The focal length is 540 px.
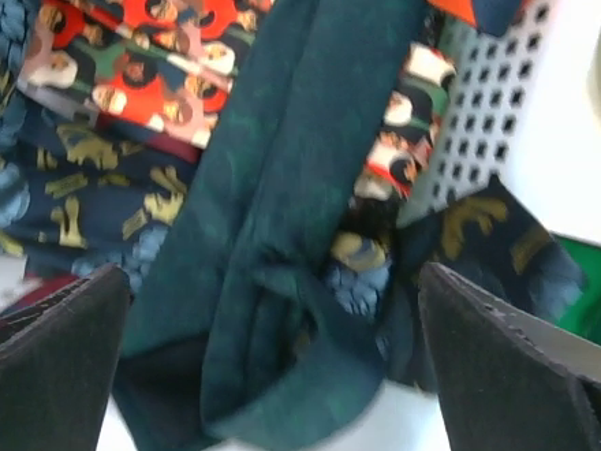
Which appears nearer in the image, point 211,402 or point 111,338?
point 111,338

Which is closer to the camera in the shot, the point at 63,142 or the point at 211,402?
the point at 211,402

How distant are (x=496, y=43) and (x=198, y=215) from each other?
0.489 ft

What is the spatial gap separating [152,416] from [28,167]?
0.431 ft

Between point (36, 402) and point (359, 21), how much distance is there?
191 millimetres

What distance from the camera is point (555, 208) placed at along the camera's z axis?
10.72 inches

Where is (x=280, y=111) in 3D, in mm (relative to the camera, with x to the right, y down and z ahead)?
(-9, -52, 240)

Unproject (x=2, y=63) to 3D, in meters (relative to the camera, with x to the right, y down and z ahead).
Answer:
(-0.102, -0.055, 0.176)

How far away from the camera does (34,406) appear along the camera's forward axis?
9.1 centimetres

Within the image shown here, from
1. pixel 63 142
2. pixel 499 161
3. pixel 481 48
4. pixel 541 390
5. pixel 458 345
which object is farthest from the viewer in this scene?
pixel 63 142

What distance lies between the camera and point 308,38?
0.230 m

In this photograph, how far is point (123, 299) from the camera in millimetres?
140

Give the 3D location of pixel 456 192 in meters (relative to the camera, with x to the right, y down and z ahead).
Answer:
(0.063, -0.014, 0.218)

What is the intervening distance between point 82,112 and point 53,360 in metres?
0.196

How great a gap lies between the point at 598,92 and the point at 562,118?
0.324 feet

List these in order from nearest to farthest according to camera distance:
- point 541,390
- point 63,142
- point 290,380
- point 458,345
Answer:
point 541,390 → point 458,345 → point 290,380 → point 63,142

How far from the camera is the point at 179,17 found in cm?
24.9

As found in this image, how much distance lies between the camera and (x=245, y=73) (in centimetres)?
24.4

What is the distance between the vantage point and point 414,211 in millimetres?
241

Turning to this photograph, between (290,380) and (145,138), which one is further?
(145,138)

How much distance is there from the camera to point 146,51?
10.10 inches

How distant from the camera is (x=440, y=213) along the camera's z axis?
0.219m

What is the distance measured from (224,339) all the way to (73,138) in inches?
4.96
